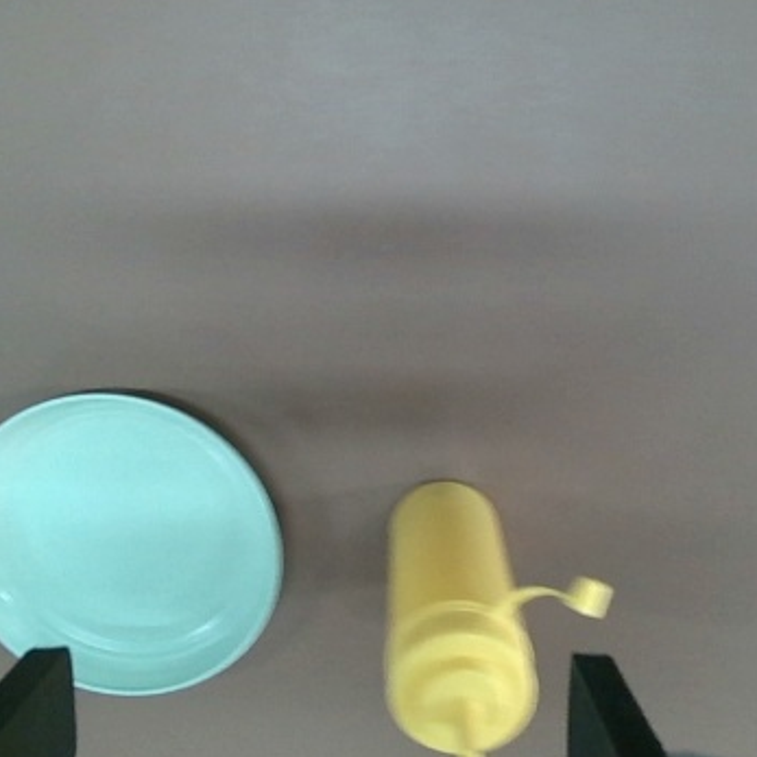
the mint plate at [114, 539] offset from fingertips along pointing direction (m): 0.350
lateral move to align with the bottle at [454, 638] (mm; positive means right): 42
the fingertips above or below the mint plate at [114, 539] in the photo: below
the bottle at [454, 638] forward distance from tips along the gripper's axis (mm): 182
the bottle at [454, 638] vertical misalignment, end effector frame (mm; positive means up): -75
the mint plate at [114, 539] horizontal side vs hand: left
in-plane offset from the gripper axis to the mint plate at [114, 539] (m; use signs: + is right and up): -0.153, -0.087
